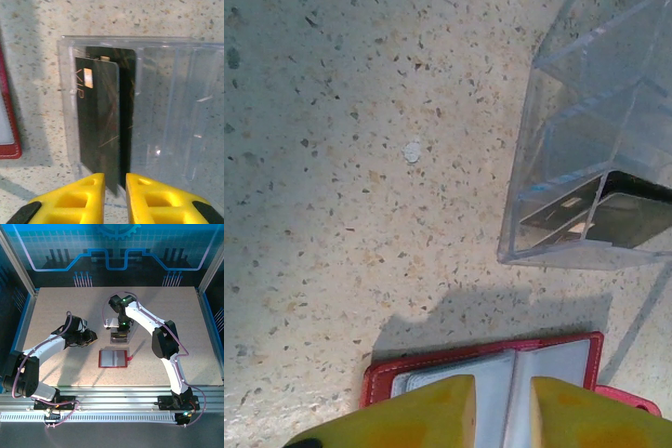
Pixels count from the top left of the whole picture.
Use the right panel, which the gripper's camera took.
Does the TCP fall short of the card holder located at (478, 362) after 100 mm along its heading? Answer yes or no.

no

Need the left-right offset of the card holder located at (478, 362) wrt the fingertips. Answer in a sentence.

The arm's lateral step to align the jaws with the card holder located at (478, 362) is 0.4 in left.

